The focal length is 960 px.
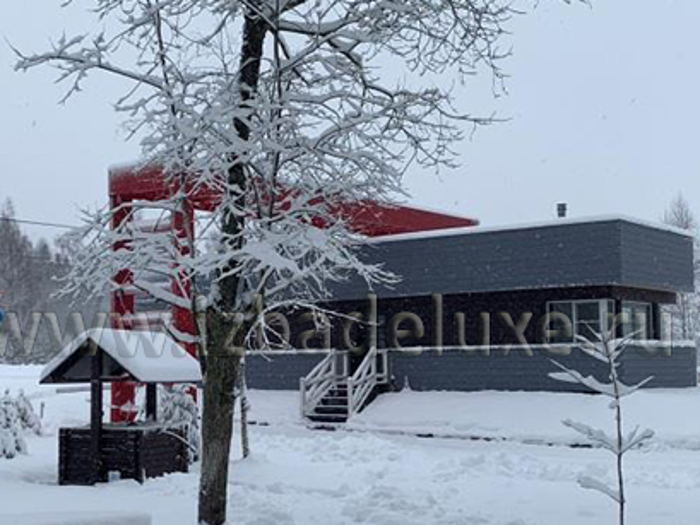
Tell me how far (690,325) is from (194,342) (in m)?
58.1

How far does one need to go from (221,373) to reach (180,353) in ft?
18.6

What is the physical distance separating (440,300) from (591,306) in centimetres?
384

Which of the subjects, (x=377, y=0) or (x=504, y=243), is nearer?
(x=377, y=0)

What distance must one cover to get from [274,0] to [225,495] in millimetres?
4559

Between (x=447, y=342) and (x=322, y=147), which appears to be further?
(x=447, y=342)

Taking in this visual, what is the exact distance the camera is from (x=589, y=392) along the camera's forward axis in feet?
71.1

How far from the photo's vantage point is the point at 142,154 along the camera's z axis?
872 cm

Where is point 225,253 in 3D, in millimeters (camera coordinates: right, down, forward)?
(-1040, -65, 8012)

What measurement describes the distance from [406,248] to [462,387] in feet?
12.4

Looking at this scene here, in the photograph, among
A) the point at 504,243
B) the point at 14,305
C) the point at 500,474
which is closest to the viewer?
the point at 500,474

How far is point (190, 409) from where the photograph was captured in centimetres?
1537

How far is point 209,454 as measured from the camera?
8.77 meters

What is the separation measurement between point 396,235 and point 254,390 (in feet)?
19.4

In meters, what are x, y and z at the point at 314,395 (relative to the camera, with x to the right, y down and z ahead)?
(-0.90, 3.36, 23.91)

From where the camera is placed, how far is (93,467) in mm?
13068

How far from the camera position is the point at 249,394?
2616 cm

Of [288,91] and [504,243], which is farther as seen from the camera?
[504,243]

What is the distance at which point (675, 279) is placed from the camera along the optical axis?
76.5 feet

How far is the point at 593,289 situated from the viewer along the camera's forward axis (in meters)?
22.4

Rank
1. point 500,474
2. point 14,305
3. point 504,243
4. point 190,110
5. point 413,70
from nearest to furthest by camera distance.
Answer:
1. point 190,110
2. point 413,70
3. point 500,474
4. point 504,243
5. point 14,305

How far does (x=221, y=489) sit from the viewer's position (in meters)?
8.71

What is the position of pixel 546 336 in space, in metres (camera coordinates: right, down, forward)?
(4.70, 1.77, 22.97)
